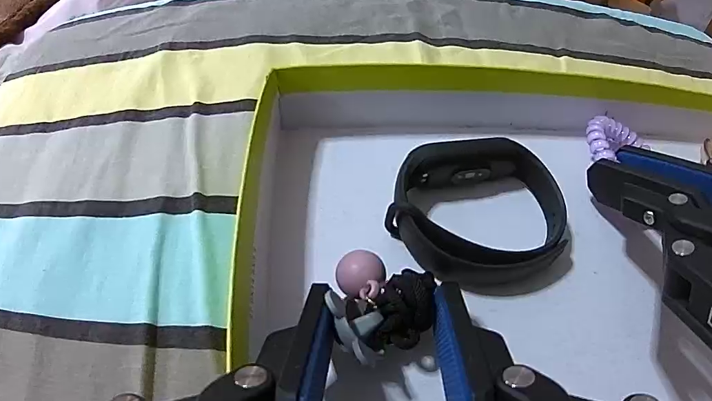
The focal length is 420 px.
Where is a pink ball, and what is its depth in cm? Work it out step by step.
Position in the image: (359, 270)
Edge pixels: (335, 278), (384, 265)
Size in the image = sqrt((384 - 335)**2 + (278 - 265)**2) = 51 px
True size ~ 1.5 cm
Distance = focal length * true size / size in the image = 420 * 1.5 / 51 = 12.4 cm
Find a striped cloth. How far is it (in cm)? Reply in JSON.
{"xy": [98, 180], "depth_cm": 15.4}
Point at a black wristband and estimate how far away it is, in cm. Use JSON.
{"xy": [443, 164], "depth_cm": 15.2}
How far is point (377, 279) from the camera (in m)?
0.119
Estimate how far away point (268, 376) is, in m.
0.075
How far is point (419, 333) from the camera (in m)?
0.118
